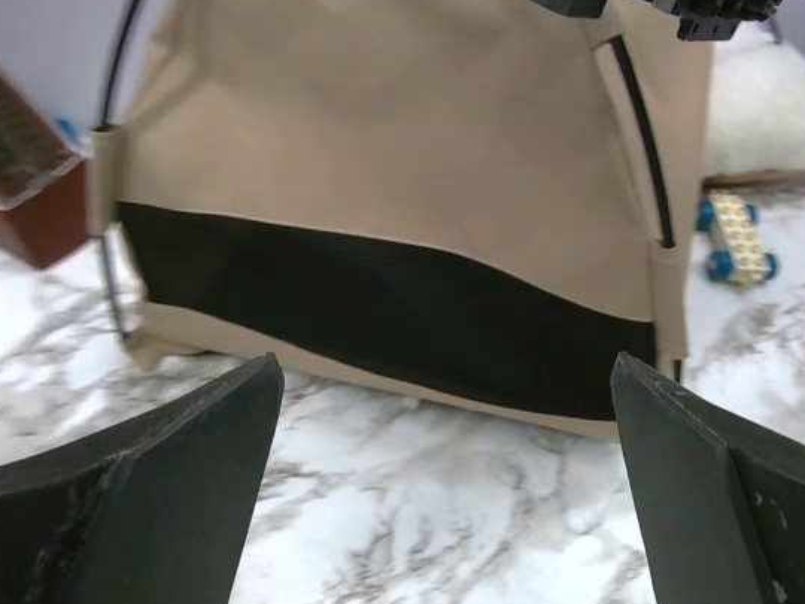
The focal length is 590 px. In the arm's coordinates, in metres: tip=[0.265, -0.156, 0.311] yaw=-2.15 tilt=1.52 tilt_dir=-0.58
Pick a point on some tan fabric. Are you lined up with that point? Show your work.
Tan fabric: pixel (342, 82)
Spot straight below the gripper: (409, 594)
Gap right in the picture ≈ -0.056 m
Gap up in the picture ≈ 0.202 m
Picture right, in the arm's axes = (cos(yaw), sin(yaw)) = (cos(-2.15), sin(-2.15)) = (-0.547, -0.837)
Picture up, in the arm's axes = (-sin(yaw), cos(yaw)) = (0.837, -0.547)
Move = gap right · picture right + gap up · picture up = -0.056 · (-0.547, -0.837) + 0.202 · (0.837, -0.547) = (0.200, -0.064) m
Target = tip + move = (0.265, -0.156) + (0.200, -0.064) = (0.465, -0.220) m
Length of the move = √(0.200² + (-0.064)²) = 0.210 m
Lined up (within 0.02 m)? 0.210 ≥ 0.02, so no
